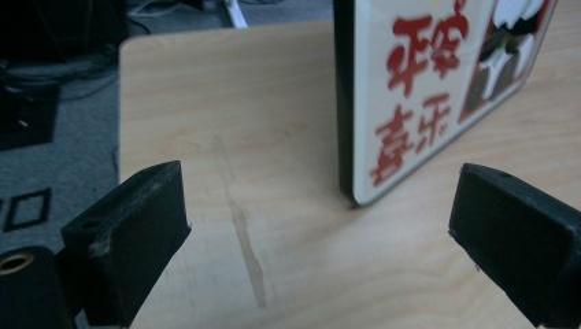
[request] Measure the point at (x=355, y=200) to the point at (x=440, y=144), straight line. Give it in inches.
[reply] Approximately 4.3 in.
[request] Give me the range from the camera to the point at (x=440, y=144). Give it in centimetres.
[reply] Roughly 26.3 cm from the viewpoint.
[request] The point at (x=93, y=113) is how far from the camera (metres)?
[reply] Estimated at 1.097 m.
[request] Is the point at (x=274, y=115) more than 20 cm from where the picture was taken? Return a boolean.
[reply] true
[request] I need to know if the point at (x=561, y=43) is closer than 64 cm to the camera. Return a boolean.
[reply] true
